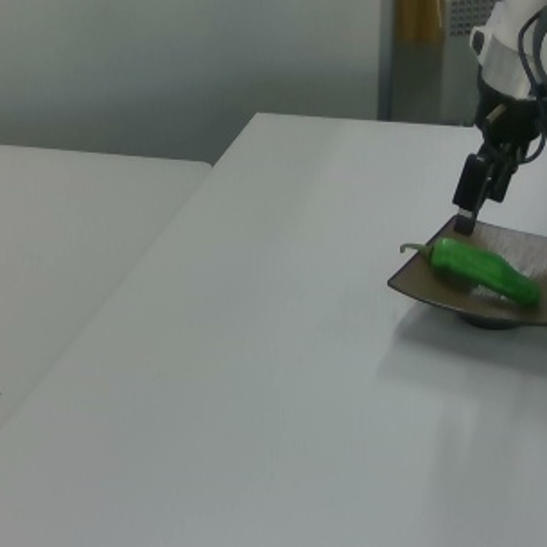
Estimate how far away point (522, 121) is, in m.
1.171
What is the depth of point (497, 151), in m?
1.200
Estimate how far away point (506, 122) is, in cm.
117.7
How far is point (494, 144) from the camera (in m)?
1.197
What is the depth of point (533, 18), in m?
1.093
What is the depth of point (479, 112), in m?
1.200
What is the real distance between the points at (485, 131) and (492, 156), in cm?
2.9
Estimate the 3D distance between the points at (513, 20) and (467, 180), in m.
0.171
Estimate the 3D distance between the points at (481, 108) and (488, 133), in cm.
2.8
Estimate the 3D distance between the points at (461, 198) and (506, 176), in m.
0.117
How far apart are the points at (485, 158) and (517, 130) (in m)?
0.044
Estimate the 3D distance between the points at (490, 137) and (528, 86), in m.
0.073
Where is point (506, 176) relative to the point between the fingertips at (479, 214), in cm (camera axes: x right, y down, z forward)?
3.2, -4.5, 0.1
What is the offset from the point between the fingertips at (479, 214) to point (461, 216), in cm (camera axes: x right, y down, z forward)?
-3.4, 1.1, -5.0
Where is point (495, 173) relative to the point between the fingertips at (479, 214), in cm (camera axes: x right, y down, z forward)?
-0.2, -3.2, -7.6
